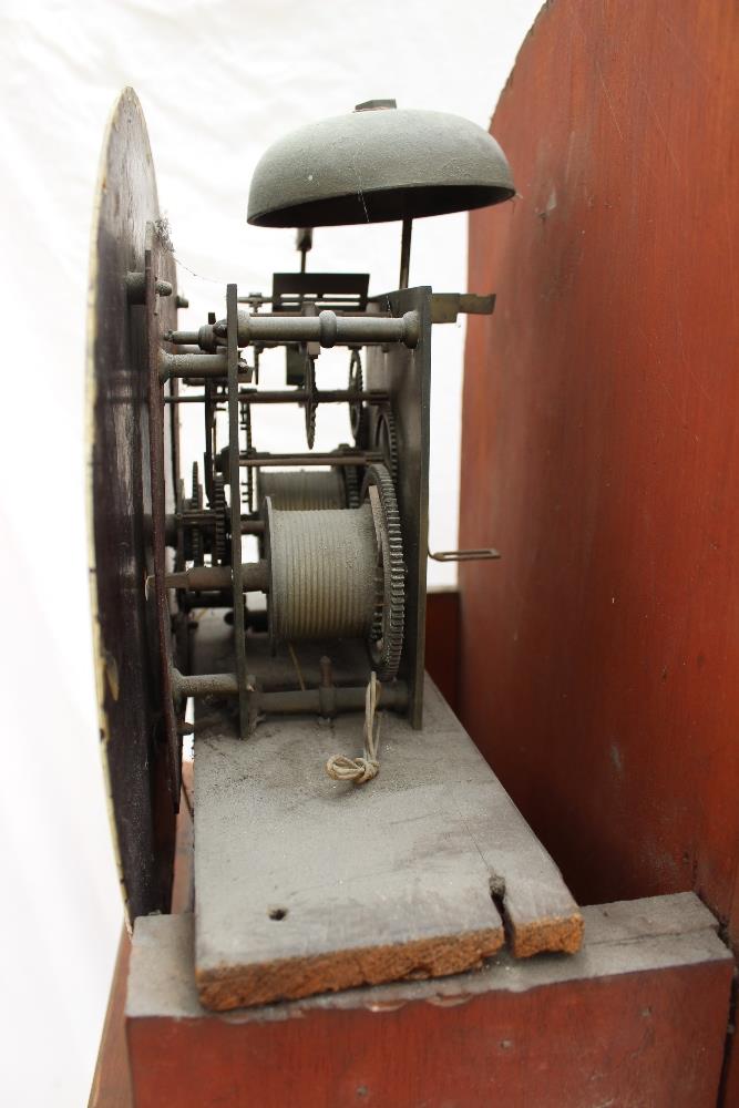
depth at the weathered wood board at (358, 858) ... 50.7 cm.
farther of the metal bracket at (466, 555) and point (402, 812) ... The metal bracket at (466, 555).
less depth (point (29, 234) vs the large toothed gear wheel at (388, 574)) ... The large toothed gear wheel at (388, 574).
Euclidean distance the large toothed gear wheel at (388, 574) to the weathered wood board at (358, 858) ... 12.2 cm.
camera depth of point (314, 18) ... 87.1 cm.
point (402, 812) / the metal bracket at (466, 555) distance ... 16.2 cm.
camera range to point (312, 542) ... 58.9 cm.
